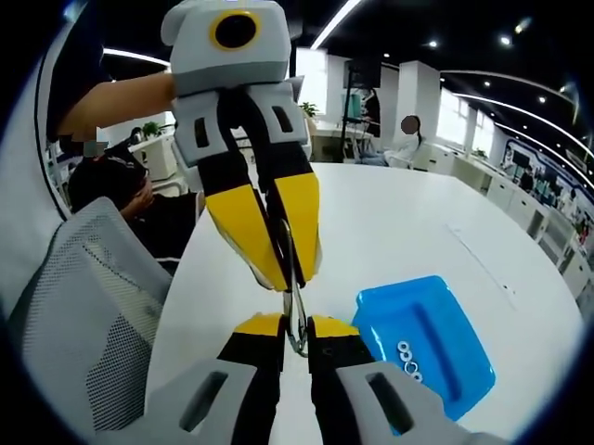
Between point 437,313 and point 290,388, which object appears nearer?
point 290,388

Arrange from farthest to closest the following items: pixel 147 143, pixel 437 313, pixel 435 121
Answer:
pixel 435 121 > pixel 147 143 > pixel 437 313

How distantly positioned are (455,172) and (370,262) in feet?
9.975

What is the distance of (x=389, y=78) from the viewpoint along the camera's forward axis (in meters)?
3.086

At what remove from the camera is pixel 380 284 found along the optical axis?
0.842ft

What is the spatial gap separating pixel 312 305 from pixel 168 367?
7.53 inches

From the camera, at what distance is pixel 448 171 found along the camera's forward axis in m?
2.297

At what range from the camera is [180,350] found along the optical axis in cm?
15.6

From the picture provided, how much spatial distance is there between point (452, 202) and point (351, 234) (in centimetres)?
48.8

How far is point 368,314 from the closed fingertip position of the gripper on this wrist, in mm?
75

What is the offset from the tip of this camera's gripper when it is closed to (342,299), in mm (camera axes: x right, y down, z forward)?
(52, 32, 110)

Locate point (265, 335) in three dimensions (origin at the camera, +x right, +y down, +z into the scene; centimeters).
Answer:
(-1.5, 5.0, 8.0)

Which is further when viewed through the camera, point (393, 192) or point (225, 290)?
point (393, 192)

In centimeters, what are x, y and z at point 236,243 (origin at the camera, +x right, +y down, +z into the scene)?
(-2.6, 0.7, 7.8)

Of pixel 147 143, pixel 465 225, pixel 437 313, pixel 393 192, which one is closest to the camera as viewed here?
pixel 437 313

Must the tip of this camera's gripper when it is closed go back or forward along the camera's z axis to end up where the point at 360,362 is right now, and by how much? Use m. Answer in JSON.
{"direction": "back", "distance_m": 0.066}

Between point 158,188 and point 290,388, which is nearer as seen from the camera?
point 290,388

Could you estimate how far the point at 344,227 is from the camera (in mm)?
374

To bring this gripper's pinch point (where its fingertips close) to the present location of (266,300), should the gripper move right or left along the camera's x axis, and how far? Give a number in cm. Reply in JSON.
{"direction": "left", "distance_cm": 4.5}

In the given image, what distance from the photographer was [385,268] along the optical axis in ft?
0.933

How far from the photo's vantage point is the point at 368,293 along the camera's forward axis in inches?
7.15

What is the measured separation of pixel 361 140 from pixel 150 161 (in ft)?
10.597

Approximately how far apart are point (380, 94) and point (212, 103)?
4655 mm

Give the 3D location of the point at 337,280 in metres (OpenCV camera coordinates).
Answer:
(0.053, 0.075, 0.264)

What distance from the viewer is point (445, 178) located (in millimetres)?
798

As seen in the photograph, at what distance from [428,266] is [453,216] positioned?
0.968 ft

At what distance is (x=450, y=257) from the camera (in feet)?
0.994
